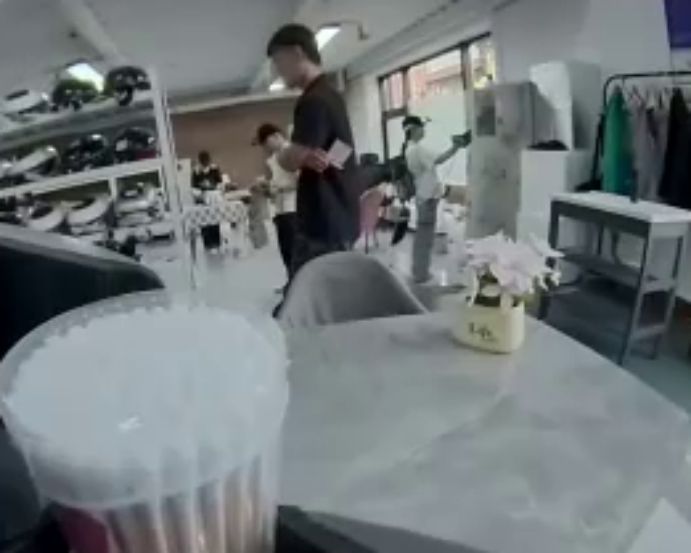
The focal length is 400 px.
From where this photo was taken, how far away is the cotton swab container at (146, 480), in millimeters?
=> It's 54 millimeters away.
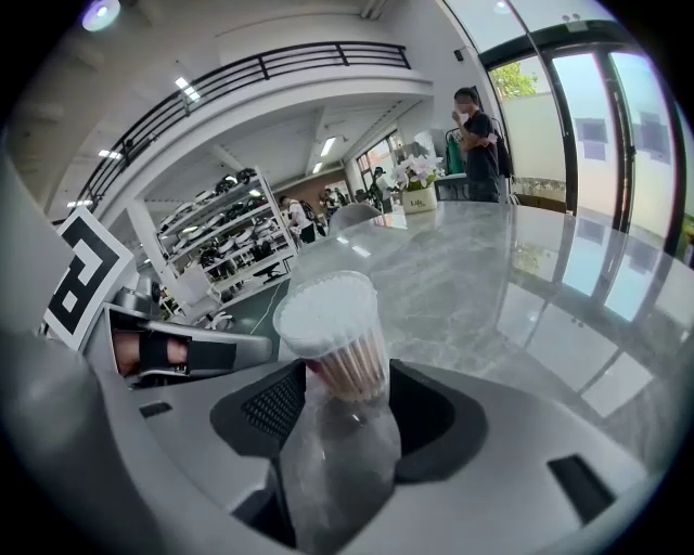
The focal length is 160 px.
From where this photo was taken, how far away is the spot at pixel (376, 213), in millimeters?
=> It's 839 millimeters away.
